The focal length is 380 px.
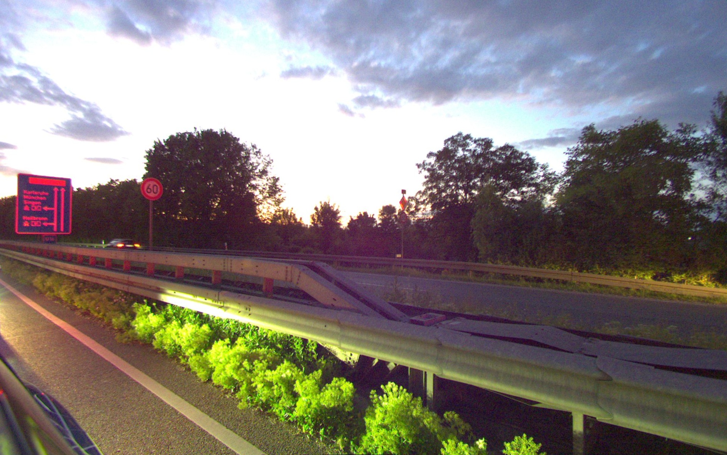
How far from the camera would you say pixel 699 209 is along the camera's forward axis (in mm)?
13264

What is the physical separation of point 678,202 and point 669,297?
4585mm

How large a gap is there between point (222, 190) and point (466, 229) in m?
21.7

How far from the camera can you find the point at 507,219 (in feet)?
61.9

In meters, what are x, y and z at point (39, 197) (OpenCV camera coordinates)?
(-18.21, -1.59, 21.59)

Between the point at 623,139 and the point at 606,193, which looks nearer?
the point at 623,139

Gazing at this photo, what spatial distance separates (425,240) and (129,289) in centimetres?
3055

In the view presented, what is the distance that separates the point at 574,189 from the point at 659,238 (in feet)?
12.2

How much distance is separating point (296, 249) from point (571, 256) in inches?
1788

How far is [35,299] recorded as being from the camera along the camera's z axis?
892 cm

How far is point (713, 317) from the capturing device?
8062mm

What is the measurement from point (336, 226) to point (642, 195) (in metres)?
31.1

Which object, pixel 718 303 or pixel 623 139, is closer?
pixel 718 303

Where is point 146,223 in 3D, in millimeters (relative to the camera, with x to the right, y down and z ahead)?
(-24214, -277, 43280)

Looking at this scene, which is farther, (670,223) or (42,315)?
(670,223)

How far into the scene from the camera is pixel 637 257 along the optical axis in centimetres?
1466

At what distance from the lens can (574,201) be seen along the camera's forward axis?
1648 centimetres

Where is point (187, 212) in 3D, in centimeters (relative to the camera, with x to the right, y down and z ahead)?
(-1581, -129, 3507)

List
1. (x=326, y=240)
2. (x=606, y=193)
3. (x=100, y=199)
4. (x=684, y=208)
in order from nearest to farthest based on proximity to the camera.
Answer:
(x=684, y=208) → (x=606, y=193) → (x=326, y=240) → (x=100, y=199)

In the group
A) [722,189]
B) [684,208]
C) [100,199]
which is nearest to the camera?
[722,189]

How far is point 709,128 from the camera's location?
14.6 meters

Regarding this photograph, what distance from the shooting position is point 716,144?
1264 cm

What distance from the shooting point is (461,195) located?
33066mm
